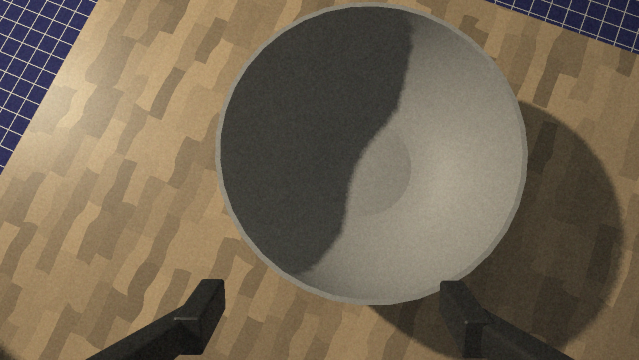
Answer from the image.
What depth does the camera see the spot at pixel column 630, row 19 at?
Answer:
Around 102.0 cm.
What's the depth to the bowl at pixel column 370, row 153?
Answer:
Around 30.1 cm.
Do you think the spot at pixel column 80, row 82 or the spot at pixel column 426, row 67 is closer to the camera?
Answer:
The spot at pixel column 426, row 67.
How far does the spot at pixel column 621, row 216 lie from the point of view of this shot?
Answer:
Around 29.1 cm.
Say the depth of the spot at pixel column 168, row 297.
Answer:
Around 29.2 cm.
